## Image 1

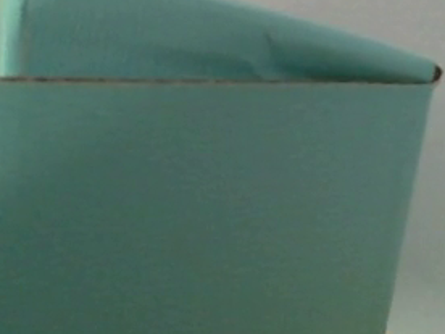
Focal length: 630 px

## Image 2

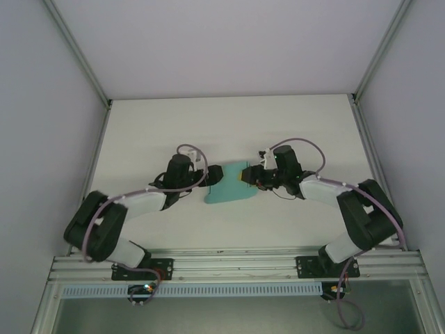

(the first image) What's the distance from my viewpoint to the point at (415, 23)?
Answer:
Close to 15.1 cm.
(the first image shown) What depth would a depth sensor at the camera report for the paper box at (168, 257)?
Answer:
Looks like 5.9 cm.
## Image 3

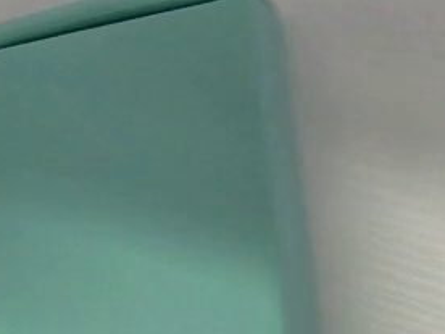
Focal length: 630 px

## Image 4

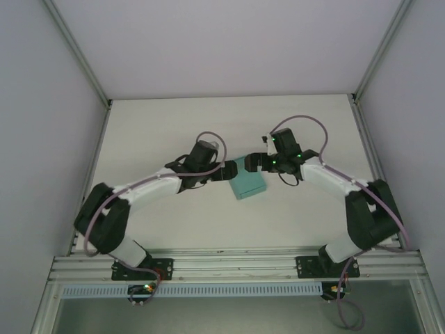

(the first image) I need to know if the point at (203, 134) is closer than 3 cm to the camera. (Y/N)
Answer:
N
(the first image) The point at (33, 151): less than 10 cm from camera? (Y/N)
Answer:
Y
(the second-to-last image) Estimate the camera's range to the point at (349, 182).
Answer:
The depth is 17.6 cm.
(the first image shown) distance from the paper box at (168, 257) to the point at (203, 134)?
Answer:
roughly 1.2 cm
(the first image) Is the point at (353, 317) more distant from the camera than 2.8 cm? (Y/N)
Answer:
Y
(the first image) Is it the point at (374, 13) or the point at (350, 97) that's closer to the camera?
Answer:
The point at (350, 97) is in front.
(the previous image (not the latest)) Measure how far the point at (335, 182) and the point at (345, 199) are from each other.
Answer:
Estimated: 0.5 cm.
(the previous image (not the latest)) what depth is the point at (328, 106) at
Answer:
It's about 17.9 cm away.
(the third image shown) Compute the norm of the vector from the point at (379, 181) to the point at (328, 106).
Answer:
Approximately 2.4 cm.
